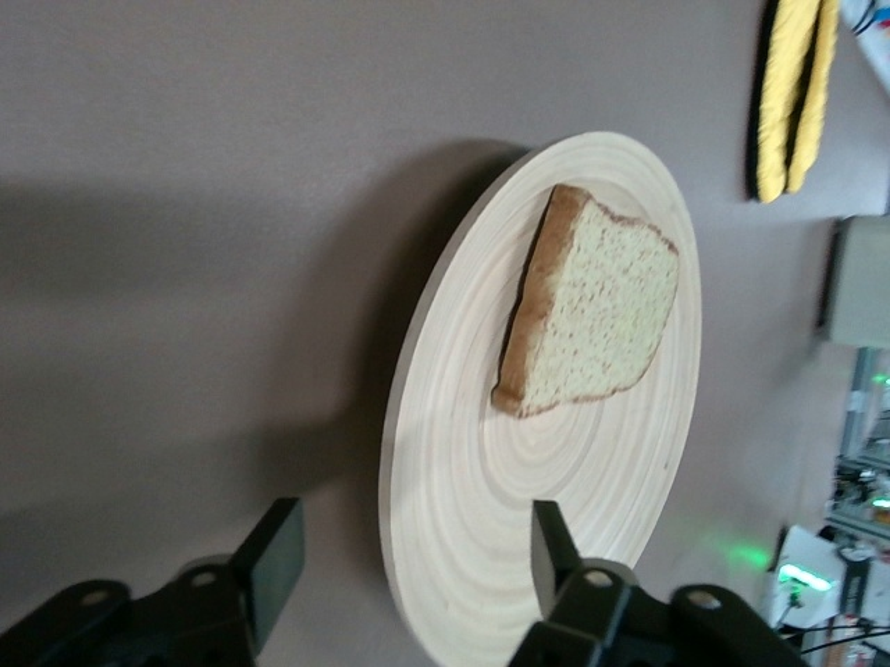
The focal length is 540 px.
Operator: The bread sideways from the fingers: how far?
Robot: right 3.7 in
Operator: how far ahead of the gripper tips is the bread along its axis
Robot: about 5.4 in
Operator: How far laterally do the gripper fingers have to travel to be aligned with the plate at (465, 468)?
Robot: right 0.7 in
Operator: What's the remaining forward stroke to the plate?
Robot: about 4.4 in
